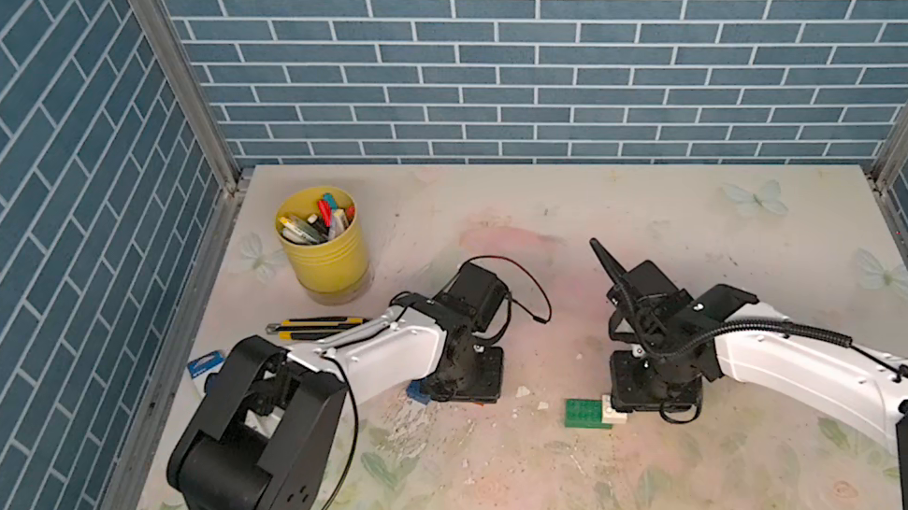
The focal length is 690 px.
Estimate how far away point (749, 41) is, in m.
1.066
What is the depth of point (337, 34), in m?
1.052
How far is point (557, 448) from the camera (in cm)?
91.3
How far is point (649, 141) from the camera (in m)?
1.228
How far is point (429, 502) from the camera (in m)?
0.868
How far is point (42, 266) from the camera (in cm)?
79.2
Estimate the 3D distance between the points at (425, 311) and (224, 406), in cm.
23.5
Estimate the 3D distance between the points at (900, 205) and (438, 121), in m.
0.846
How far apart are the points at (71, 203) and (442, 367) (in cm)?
52.6
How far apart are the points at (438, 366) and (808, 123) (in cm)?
83.6
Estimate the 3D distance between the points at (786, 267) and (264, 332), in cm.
82.1
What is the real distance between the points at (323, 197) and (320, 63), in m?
0.233
